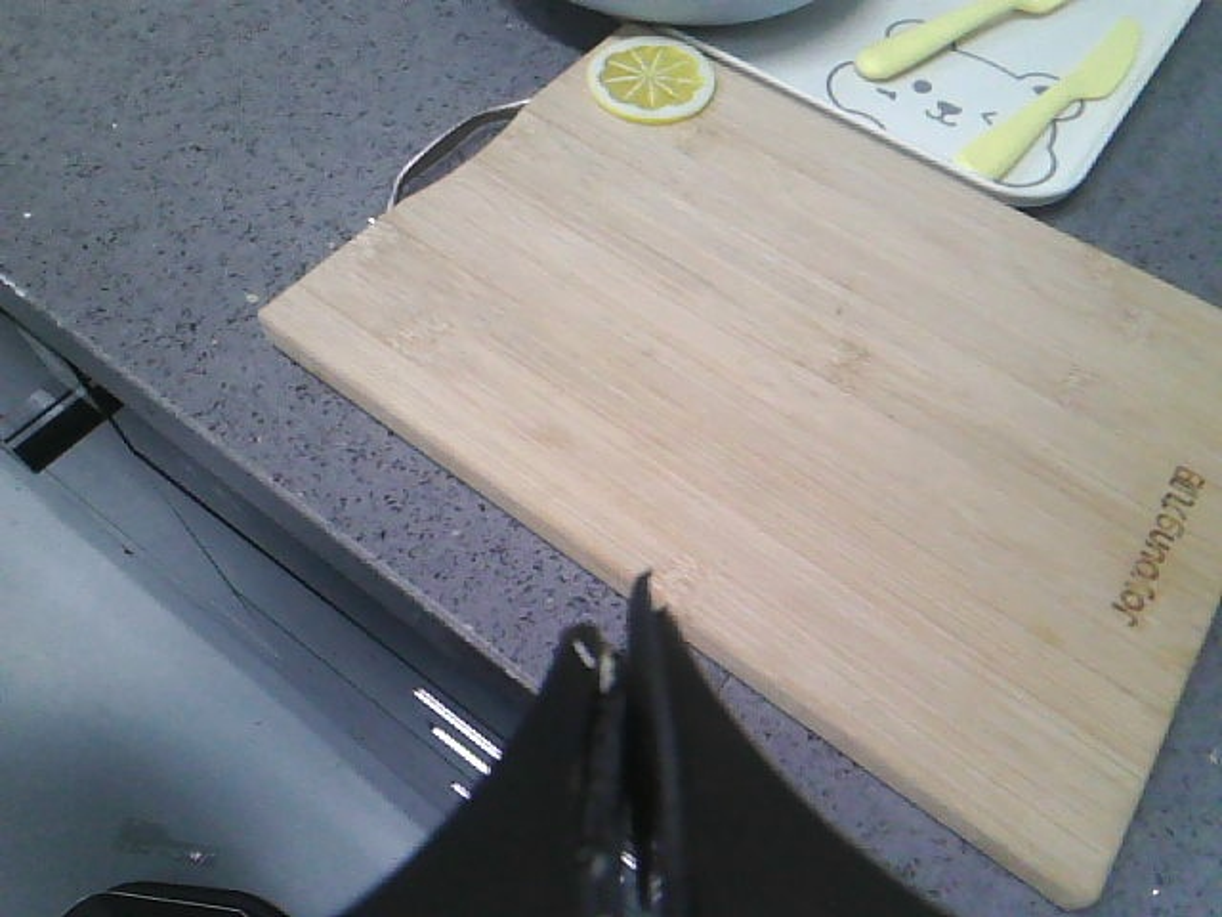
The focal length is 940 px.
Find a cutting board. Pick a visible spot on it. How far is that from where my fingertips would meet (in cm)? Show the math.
Where the fingertips would meet: at (629, 694), depth ≈ 11.7 cm
Cutting board: at (898, 434), depth ≈ 33.7 cm
Forward = object depth - fingertip depth = 33.7 - 11.7 = 22.0 cm
Right of the fingertips ≈ 10.2 cm
Down from the fingertips ≈ -3.3 cm
Distance = sqrt(forward^2 + right^2 + down^2) = sqrt(22.0^2 + 10.2^2 + (-3.3)^2) = 24.5 cm
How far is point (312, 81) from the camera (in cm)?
44.7
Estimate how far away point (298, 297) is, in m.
0.357
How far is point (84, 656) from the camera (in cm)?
110.1
